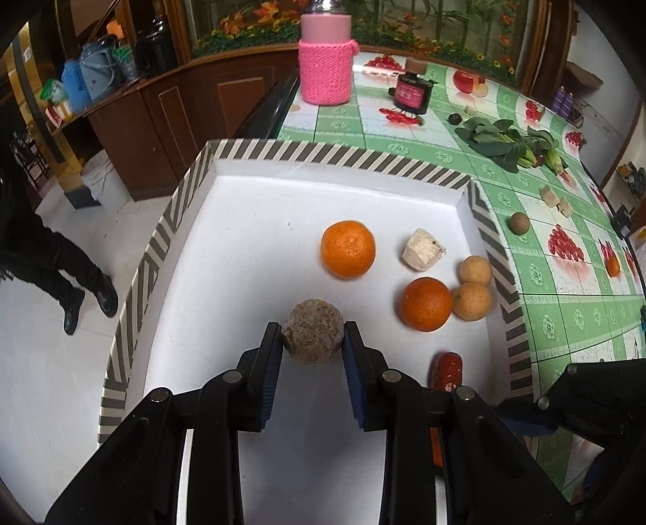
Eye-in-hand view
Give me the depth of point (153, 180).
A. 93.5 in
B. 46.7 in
B
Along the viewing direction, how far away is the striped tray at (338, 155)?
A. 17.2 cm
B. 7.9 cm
A
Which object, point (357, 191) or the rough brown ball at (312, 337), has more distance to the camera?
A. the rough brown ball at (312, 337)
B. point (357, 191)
B
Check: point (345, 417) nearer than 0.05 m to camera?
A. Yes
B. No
B
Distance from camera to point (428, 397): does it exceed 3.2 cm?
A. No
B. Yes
B
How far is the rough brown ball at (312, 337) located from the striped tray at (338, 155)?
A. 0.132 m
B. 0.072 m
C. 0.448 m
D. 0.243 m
A
